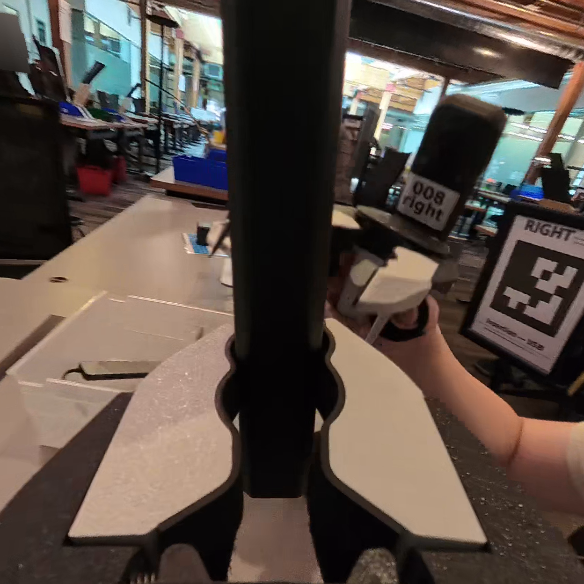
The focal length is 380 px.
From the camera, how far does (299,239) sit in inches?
3.48

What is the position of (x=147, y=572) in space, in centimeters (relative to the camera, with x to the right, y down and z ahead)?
(-2.5, 4.7, 5.7)

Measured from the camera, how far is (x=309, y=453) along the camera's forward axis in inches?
4.42

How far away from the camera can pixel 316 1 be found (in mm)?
74

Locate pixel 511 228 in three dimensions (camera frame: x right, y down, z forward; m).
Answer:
(0.451, -0.124, 0.821)

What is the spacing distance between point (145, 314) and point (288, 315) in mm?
491

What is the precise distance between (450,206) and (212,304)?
673mm

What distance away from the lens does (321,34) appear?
76 mm

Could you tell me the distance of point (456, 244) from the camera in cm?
443.4

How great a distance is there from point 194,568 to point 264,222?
6.8cm

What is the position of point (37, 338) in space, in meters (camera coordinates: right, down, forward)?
(-0.390, 0.074, 0.564)

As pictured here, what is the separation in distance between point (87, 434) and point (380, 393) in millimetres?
68

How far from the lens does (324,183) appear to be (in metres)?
0.085

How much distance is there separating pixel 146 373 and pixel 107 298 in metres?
0.131

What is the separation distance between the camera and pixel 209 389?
0.299ft

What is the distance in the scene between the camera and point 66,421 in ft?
1.192

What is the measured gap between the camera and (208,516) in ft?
0.204

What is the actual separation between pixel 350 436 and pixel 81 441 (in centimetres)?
5.7
